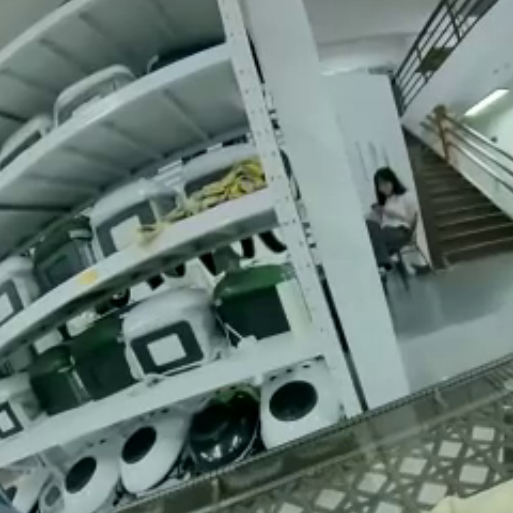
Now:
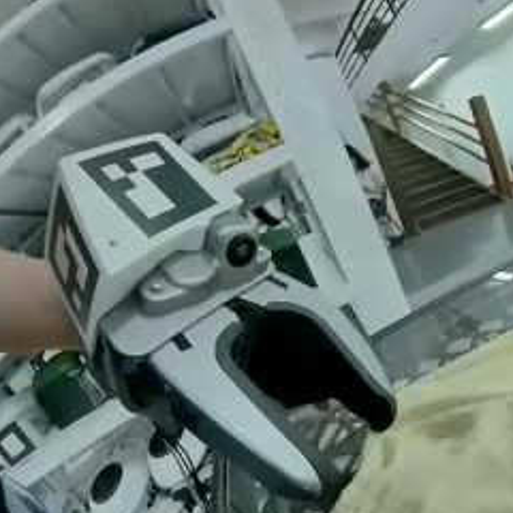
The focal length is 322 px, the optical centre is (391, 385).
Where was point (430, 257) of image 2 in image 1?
[453, 295]
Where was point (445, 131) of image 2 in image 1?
[492, 165]
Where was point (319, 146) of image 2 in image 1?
[325, 183]
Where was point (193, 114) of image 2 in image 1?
[211, 131]
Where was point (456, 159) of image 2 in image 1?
[498, 195]
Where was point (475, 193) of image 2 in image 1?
[512, 233]
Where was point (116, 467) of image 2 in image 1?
[91, 461]
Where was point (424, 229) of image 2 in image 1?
[452, 263]
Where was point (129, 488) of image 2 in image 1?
[99, 484]
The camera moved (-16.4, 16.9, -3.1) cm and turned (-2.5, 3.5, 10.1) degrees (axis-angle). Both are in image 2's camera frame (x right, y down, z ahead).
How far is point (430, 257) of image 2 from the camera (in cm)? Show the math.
In image 1: (453, 295)
Lens distortion: too large to triangulate
Estimated depth ≈ 260.2 cm
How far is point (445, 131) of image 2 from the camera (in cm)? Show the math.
In image 1: (492, 165)
Lens distortion: too large to triangulate
Estimated depth ≈ 368.8 cm
